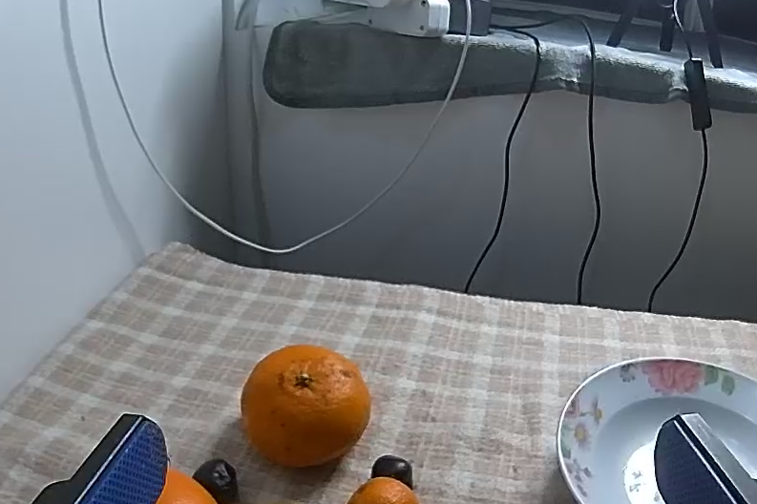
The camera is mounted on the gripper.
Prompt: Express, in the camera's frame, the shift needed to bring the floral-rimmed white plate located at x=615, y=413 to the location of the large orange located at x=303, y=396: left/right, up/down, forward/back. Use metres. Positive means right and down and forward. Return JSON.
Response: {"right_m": -0.181, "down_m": -0.023, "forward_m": -0.036}

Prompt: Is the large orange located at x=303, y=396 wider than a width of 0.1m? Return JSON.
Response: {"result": false}

